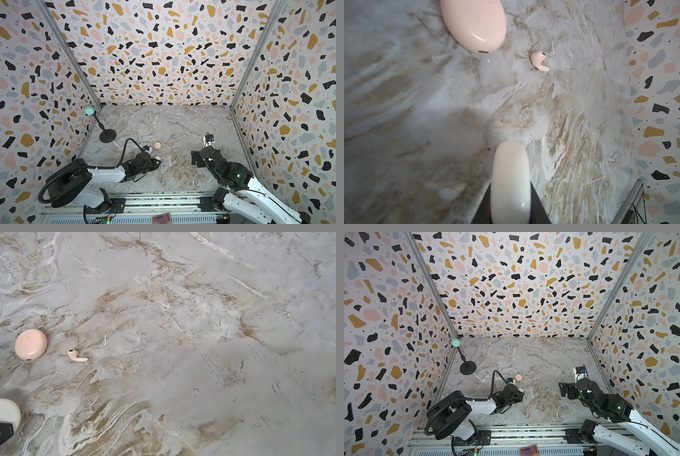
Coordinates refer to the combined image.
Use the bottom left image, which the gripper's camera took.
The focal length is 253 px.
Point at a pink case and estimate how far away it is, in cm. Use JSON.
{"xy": [31, 344], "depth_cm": 39.1}
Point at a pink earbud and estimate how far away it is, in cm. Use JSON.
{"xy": [74, 356], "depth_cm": 38.8}
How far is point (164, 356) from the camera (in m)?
0.372
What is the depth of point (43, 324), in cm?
42.9
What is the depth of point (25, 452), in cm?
34.4
